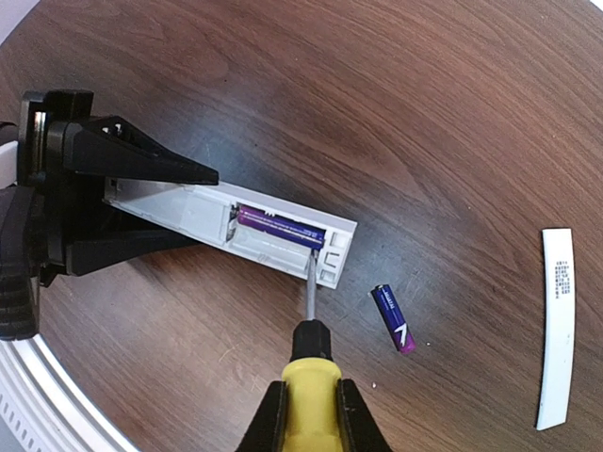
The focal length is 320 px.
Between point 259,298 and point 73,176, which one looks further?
point 259,298

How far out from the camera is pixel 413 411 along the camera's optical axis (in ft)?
0.572

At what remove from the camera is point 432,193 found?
0.662 feet

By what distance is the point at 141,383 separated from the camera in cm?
18.5

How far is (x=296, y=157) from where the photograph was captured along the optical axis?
21.1cm

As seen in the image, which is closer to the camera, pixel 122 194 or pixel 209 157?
pixel 122 194

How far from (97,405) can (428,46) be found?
39.3 cm

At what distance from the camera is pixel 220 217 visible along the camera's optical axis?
0.500ft

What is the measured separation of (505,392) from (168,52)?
15.05 inches

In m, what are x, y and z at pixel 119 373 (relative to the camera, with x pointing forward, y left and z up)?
(0.187, 0.135, -0.108)

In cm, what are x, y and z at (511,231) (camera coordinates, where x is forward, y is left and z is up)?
(19.4, -14.5, -0.5)

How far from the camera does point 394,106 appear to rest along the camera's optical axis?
0.216m

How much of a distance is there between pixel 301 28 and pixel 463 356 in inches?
10.94

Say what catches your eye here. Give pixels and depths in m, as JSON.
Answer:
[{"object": "remote", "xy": [273, 253], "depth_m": 0.155}, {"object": "yellow-handled screwdriver", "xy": [311, 378], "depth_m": 0.086}]

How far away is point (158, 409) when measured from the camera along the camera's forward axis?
181 millimetres

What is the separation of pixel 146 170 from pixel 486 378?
0.238 meters

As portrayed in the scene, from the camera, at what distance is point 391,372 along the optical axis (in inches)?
7.11

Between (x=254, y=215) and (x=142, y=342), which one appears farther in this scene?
(x=142, y=342)
